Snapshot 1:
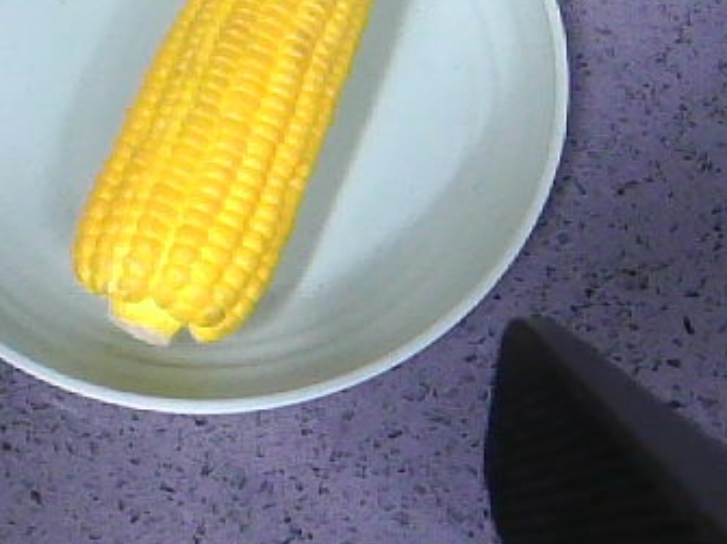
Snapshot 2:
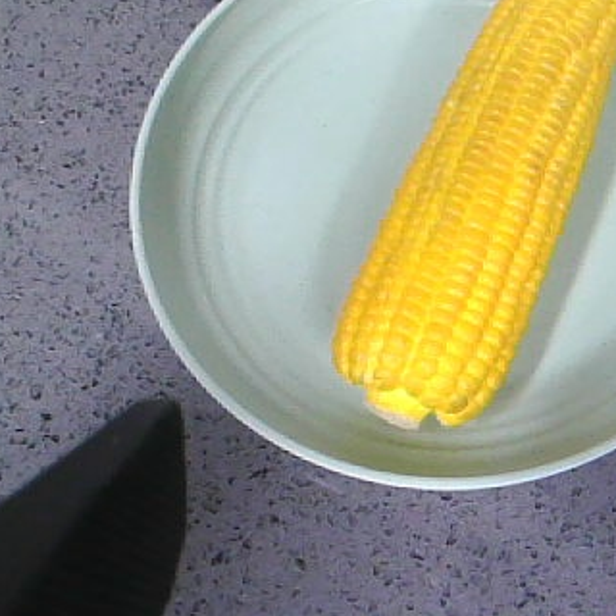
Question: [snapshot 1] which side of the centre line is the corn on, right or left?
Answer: left

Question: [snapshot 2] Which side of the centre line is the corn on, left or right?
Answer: right

